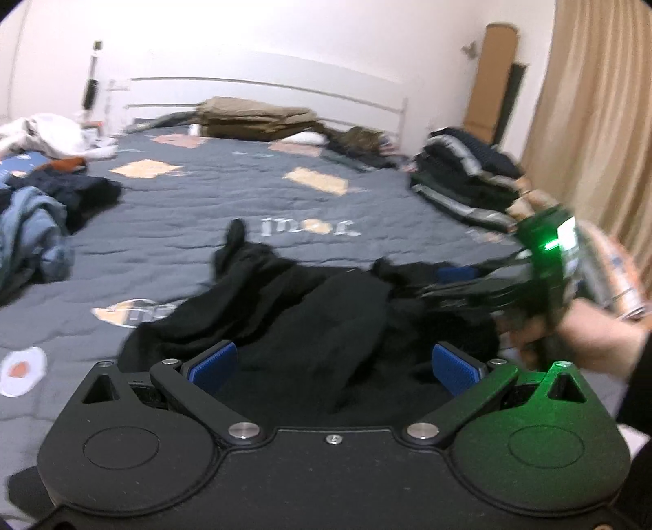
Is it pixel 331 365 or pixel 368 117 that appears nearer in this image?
pixel 331 365

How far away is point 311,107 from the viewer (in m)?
1.646

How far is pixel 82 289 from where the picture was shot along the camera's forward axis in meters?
0.293

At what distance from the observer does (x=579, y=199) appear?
117.1 cm

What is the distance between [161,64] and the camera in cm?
125.3

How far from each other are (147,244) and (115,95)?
1695 millimetres

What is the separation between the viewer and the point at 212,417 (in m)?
0.065

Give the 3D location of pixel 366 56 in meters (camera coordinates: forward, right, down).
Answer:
(1.595, 0.198, -1.359)

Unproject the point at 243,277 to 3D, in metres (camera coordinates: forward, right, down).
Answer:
(0.273, -0.085, 0.007)

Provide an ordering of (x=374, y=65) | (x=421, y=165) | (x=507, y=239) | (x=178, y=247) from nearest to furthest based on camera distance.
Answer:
1. (x=178, y=247)
2. (x=507, y=239)
3. (x=421, y=165)
4. (x=374, y=65)

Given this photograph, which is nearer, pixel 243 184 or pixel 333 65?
pixel 243 184

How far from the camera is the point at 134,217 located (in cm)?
48.2

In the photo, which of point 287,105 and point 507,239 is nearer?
point 507,239

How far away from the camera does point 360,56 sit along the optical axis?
1.587 metres

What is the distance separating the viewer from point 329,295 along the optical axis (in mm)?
304

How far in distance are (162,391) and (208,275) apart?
329mm

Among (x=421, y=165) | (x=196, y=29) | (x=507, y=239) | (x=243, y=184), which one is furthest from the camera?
(x=196, y=29)

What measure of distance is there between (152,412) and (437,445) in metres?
0.068

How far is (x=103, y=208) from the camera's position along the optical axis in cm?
47.3

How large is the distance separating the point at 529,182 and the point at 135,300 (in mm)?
1943

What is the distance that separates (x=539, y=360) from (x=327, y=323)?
0.723 feet

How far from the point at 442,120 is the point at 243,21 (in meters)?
1.533

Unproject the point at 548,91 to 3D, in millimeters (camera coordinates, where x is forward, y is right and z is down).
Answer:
(1262, 1288, -1075)
